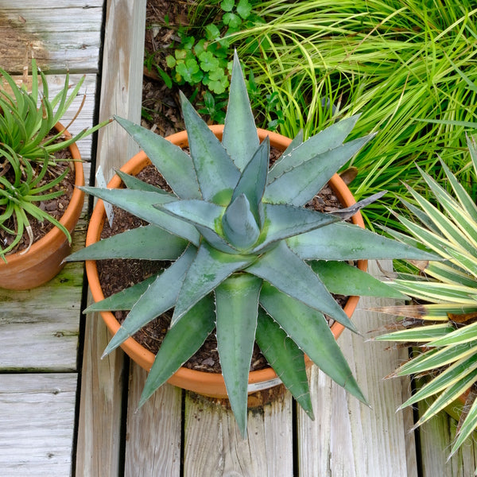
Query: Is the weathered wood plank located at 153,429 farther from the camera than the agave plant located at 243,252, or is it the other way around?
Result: the weathered wood plank
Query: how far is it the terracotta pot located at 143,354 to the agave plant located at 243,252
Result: approximately 20.2 cm
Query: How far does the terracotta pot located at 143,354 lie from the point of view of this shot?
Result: approximately 88.5 cm
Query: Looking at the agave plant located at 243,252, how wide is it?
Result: approximately 33.9 cm
